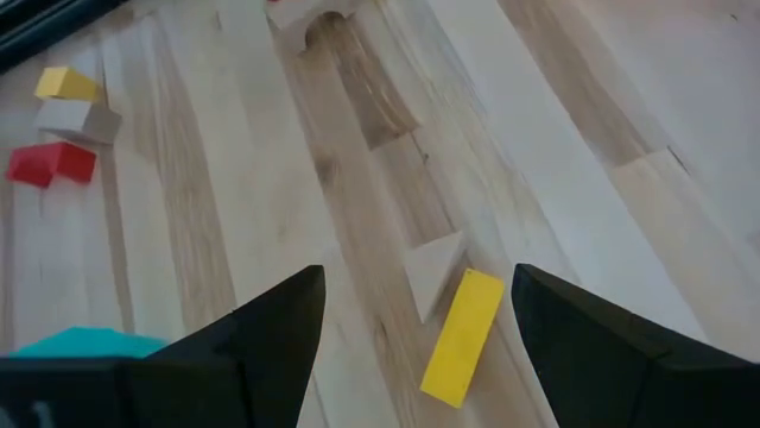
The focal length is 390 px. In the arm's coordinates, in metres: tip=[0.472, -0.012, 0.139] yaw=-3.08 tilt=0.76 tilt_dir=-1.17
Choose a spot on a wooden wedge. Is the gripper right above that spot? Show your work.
Wooden wedge: at (432, 272)
Spot straight below the gripper: (467, 320)
Error right in the image: about -0.016 m
Error up in the image: about 0.025 m
Image right, in the arm's axes = (cos(yaw), sin(yaw)) = (cos(-3.08), sin(-3.08)) = (-0.998, -0.062)
Image up, in the arm's axes = (-sin(yaw), cos(yaw)) = (0.062, -0.998)
Move = error right * image right + error up * image up = -0.016 * (-0.998, -0.062) + 0.025 * (0.062, -0.998) = (0.018, -0.024) m
New position = tip + move = (0.472, -0.012) + (0.018, -0.024) = (0.490, -0.036) m
Distance to move = sqrt(0.018^2 + (-0.024)^2) = 0.030 m
Lined up (within 0.02 m)? 0.030 >= 0.02, so no
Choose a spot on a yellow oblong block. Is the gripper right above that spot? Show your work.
Yellow oblong block: at (462, 337)
Spot straight below the gripper: (467, 320)
Error right in the image: about -0.004 m
Error up in the image: about -0.009 m
Image right, in the arm's axes = (cos(yaw), sin(yaw)) = (cos(-3.08), sin(-3.08)) = (-0.998, -0.062)
Image up, in the arm's axes = (-sin(yaw), cos(yaw)) = (0.062, -0.998)
Move = error right * image right + error up * image up = -0.004 * (-0.998, -0.062) + (-0.009) * (0.062, -0.998) = (0.003, 0.009) m
New position = tip + move = (0.472, -0.012) + (0.003, 0.009) = (0.475, -0.003) m
Distance to move = sqrt(0.003^2 + 0.009^2) = 0.009 m
Lined up (within 0.02 m)? 0.009 < 0.02, so yes
